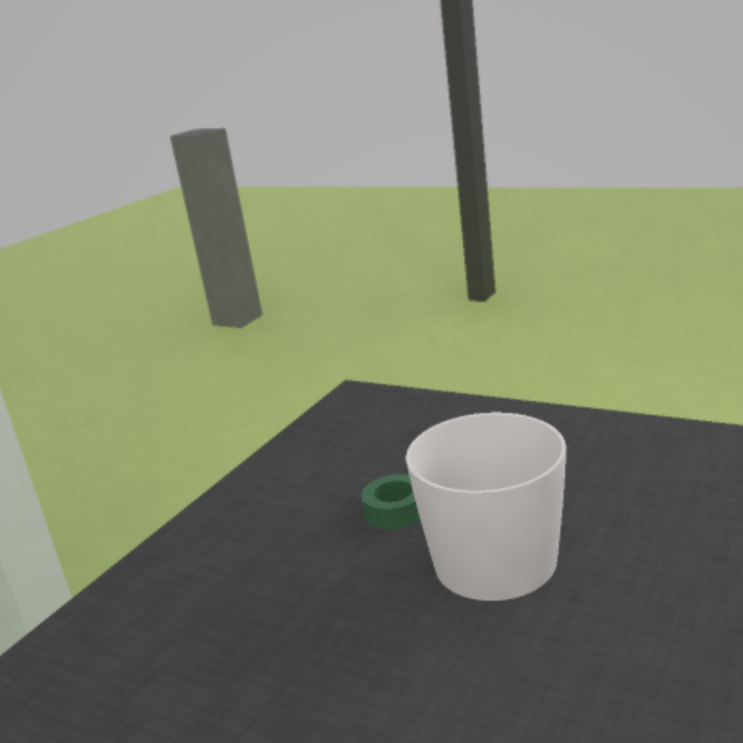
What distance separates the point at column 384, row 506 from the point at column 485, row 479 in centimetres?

8.5 centimetres

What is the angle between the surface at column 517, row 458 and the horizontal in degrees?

84°

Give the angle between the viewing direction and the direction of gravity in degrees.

67°

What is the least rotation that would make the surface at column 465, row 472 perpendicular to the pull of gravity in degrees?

84°

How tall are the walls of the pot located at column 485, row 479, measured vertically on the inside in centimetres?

8.6 centimetres

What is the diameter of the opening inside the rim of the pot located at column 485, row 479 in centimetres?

10.5 centimetres

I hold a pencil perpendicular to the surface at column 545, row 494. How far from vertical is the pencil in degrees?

85°

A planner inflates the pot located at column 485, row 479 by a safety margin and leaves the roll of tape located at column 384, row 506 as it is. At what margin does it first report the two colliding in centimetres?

3.6 centimetres

